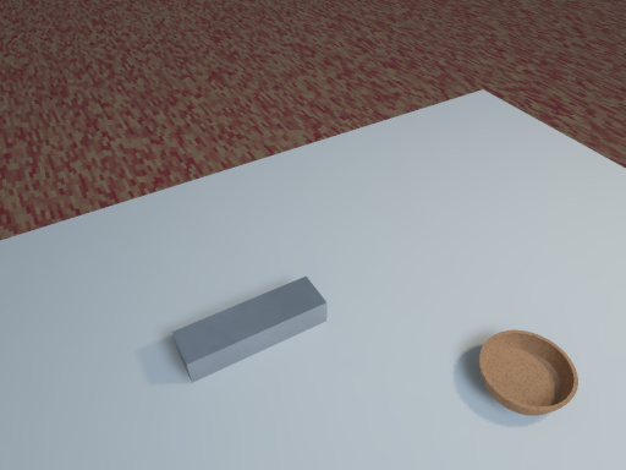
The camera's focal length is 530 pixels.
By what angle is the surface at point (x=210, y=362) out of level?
90°
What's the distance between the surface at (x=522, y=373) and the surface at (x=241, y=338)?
0.215 meters
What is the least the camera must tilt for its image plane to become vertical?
42°
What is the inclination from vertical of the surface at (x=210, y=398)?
90°
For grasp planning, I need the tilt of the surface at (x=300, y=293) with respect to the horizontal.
0°
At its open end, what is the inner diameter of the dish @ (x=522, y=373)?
0.063 meters
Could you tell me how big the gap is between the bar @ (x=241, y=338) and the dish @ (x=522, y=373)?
0.123 meters
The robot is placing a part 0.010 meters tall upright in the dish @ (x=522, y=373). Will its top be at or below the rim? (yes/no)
yes
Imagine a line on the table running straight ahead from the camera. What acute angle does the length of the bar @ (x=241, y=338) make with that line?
61°
